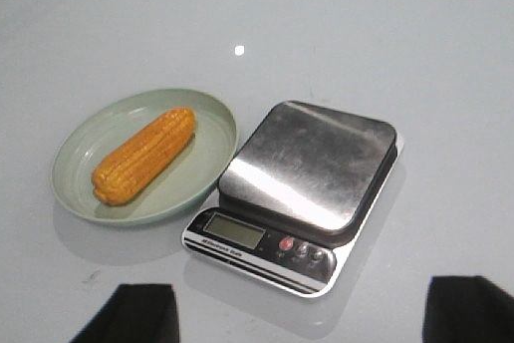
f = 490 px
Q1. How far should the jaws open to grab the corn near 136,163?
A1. 4.4 cm, roughly.

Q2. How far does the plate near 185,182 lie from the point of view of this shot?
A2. Looks like 50.2 cm.

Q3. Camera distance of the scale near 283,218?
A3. Estimated at 42.1 cm.

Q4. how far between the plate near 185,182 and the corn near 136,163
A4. approx 5.1 cm

